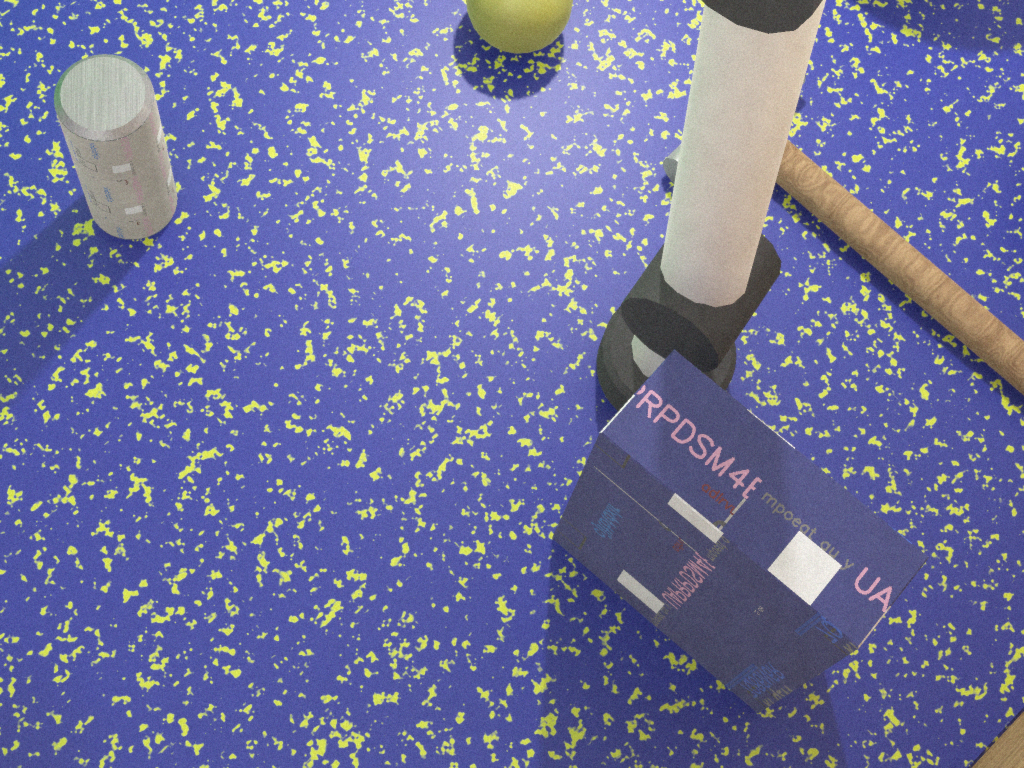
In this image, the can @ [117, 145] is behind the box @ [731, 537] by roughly 0.124 metres.
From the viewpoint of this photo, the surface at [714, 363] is 0.871 metres away.
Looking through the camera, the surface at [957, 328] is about 1.011 metres away.
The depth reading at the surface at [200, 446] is 0.961 metres.
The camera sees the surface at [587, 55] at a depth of 1.073 metres.
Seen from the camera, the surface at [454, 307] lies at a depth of 1.005 metres.
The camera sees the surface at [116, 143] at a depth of 0.883 metres.
